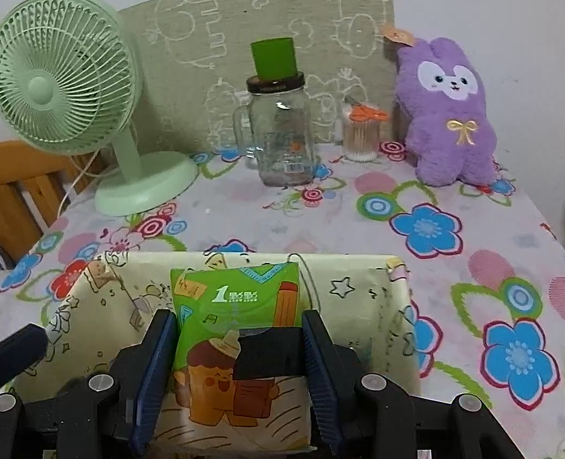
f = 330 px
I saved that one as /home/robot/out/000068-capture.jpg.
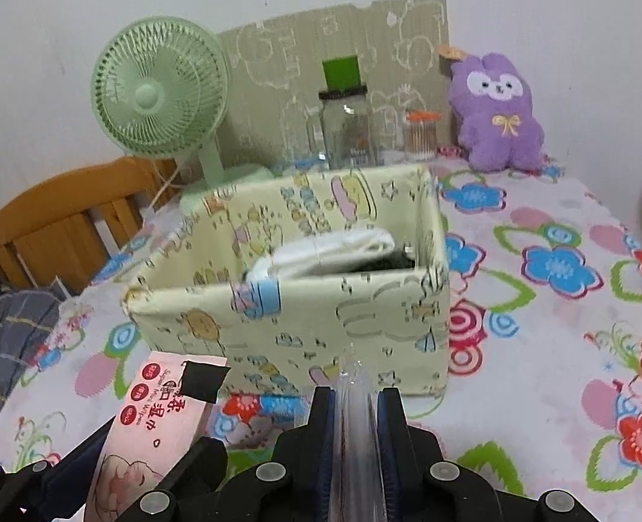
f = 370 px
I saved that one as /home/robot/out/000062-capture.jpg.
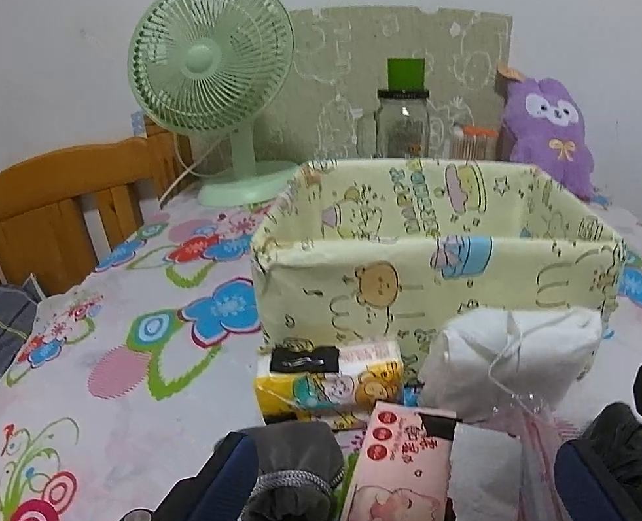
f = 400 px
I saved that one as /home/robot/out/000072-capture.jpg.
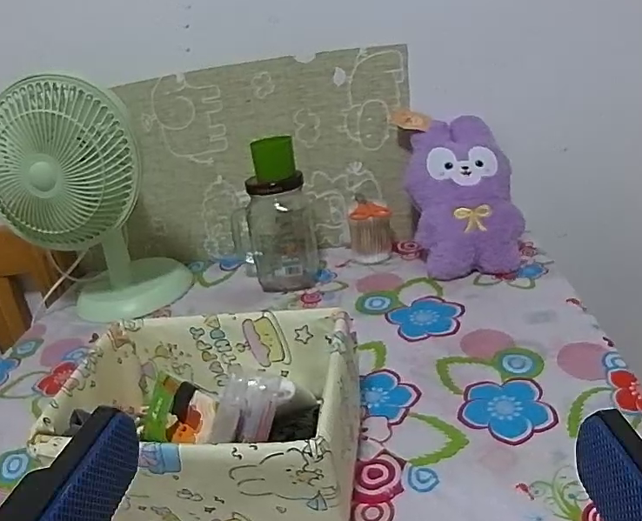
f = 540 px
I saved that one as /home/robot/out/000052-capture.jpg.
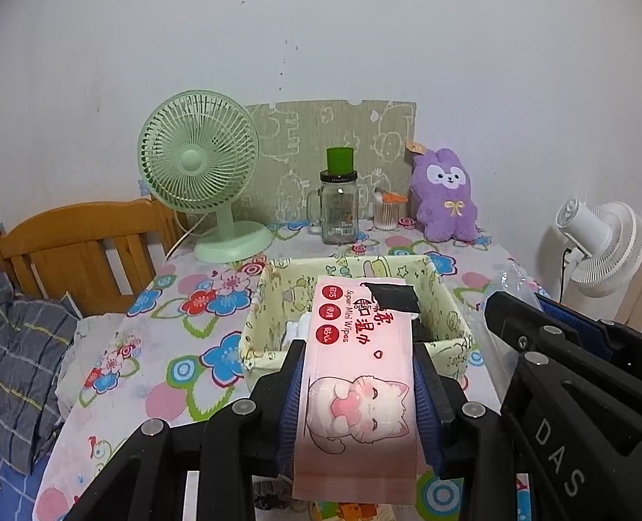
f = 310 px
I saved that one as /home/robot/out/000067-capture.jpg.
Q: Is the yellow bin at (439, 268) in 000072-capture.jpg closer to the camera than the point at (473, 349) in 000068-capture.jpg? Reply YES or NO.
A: YES
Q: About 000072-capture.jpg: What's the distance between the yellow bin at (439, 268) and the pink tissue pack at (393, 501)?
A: 10.3 cm
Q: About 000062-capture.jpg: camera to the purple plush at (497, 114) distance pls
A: 48.0 cm
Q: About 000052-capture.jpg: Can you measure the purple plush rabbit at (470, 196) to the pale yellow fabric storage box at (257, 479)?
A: 46.1 cm
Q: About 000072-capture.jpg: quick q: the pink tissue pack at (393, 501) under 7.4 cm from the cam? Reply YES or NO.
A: NO
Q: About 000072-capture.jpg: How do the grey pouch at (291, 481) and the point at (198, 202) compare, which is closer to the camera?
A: the grey pouch at (291, 481)
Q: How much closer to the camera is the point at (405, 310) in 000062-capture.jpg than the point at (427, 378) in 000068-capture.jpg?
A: 3.0 cm
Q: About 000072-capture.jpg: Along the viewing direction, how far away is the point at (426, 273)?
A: 17.9 cm
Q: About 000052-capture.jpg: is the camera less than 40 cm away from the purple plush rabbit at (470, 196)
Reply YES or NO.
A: NO
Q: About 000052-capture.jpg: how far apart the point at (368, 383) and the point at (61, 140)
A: 41.3 cm
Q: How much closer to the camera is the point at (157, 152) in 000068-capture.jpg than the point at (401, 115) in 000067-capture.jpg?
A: 9.5 cm
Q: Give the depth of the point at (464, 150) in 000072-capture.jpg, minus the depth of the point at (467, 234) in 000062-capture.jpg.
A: 21.4 cm
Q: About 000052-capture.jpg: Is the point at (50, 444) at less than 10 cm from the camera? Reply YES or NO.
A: NO
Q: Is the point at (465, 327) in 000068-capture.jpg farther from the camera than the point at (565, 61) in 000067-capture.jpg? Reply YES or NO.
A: NO
